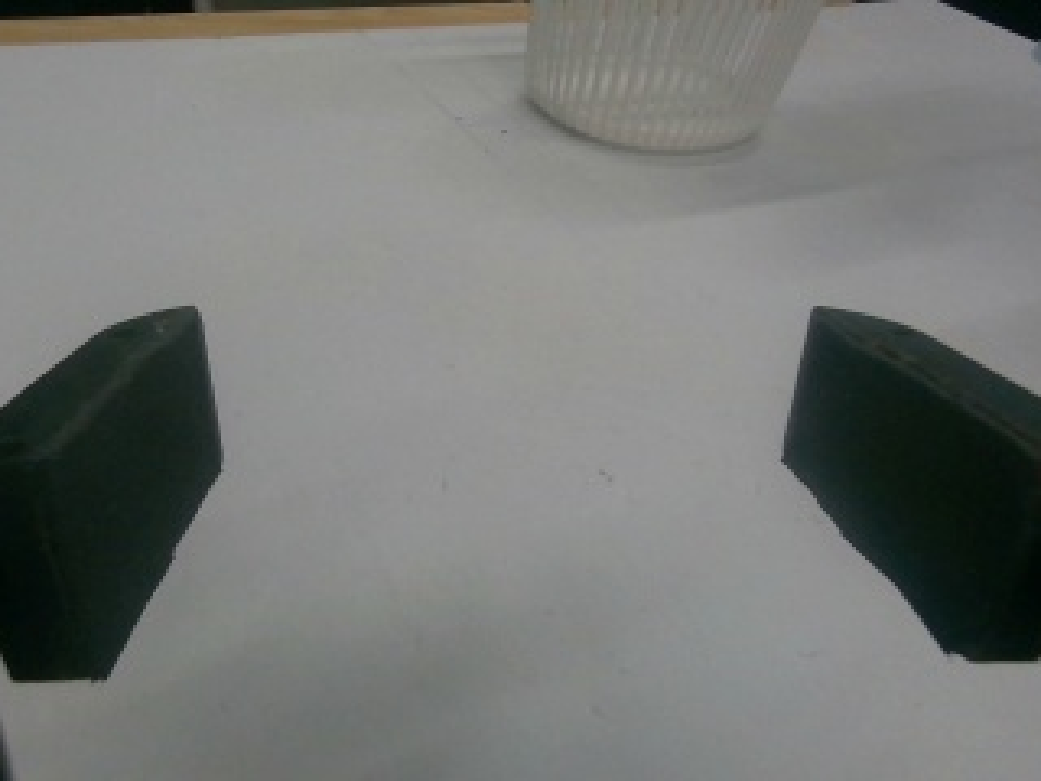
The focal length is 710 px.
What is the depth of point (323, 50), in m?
0.375
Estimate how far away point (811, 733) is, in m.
0.144
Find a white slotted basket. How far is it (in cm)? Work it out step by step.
Position in the image: (658, 73)
Endpoints: (528, 76), (785, 76)
Apparent size = 785 - 528 = 257 px
Physical size ≈ 11.9 cm
Depth = focal length * physical size / apparent size = 710 * 11.9 / 257 = 32.9 cm
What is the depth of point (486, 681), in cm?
14.4
